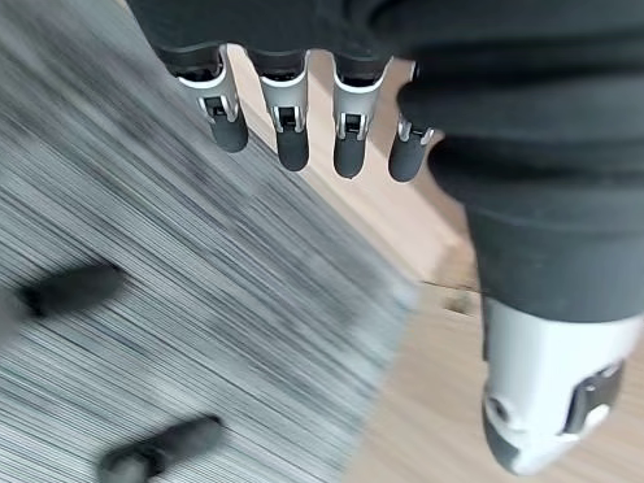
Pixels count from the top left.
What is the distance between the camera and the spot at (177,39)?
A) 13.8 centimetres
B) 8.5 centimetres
B)
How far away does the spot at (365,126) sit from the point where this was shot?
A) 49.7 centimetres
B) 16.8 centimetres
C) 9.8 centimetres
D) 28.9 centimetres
B)
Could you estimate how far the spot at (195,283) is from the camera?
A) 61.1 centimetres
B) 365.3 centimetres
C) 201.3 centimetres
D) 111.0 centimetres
A)
